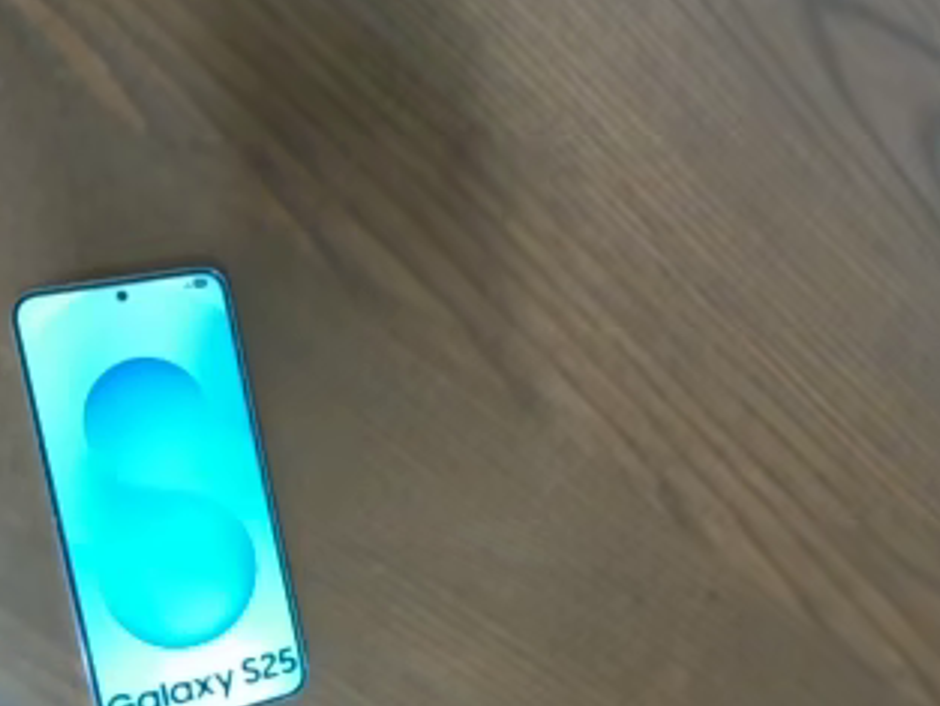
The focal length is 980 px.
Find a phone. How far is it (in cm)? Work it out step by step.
Location: (127, 343)
Edge pixels: (57, 522), (265, 477)
Size in pixels = √((265 − 57)² + (522 − 477)²) = 213 px
Physical size ≈ 6.7 cm
Distance = focal length × physical size ÷ size in pixels = 980 × 6.7 ÷ 213 = 30.8 cm
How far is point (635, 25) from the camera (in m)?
0.40
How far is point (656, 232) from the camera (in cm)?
40.5
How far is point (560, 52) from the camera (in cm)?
38.7
